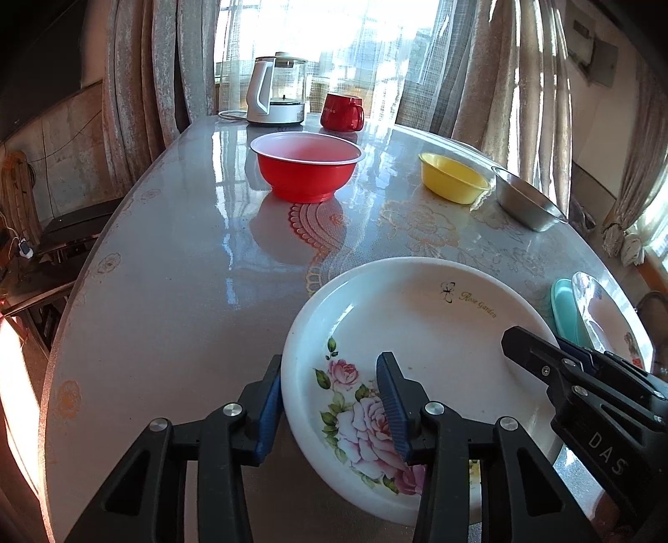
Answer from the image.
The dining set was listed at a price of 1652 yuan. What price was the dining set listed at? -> It was listed at 1652 yuan.
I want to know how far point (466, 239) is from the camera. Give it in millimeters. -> Around 251 millimetres.
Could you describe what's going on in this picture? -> A black gripper reaches toward a flower-decorated white dish on a glossy table, with colorful bowls, a kettle and a red mug farther back near curtained windows.
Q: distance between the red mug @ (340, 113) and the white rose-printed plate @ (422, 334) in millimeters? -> Around 492 millimetres.
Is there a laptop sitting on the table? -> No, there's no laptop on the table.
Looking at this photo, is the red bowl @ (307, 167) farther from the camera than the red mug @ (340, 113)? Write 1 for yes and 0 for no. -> 0
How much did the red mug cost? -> Can't tell from the photo.
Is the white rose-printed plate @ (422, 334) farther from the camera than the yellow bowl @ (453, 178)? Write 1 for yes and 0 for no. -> 0
